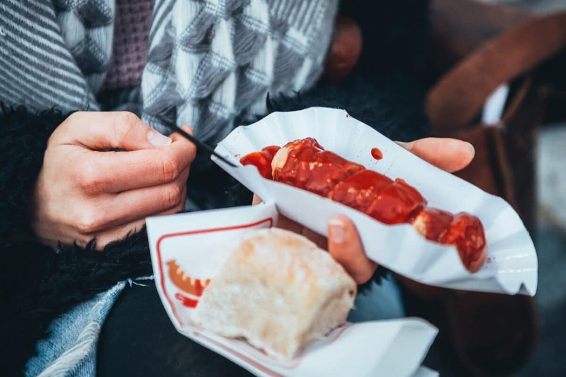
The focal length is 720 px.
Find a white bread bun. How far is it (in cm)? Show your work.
Location: (277, 292)
Opposite edges: (198, 302), (354, 283)
Size in the image = sqrt((354 - 198)**2 + (302 - 283)**2) = 157 px
Real size ~ 8.0 cm
Depth = focal length * real size / size in the image = 720 * 8.0 / 157 = 36.7 cm
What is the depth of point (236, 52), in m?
0.457
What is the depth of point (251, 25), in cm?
45.7
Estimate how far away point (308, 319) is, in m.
0.355
